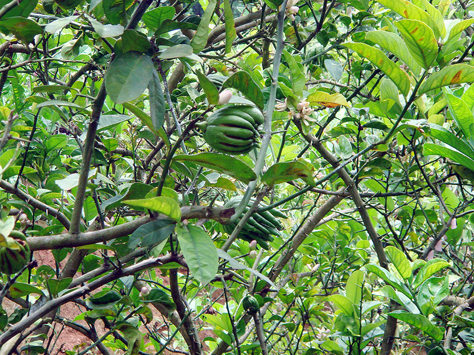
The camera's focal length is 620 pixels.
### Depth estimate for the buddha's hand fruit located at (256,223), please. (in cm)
92.9 cm or so.

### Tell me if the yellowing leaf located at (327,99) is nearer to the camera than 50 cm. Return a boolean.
False

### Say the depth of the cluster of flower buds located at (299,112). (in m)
About 0.949 m from the camera.

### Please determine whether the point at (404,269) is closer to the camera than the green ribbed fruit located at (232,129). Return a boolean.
False

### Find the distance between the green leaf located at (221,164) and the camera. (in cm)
That's 76.7 cm.

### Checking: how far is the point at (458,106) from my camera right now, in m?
About 0.964 m.

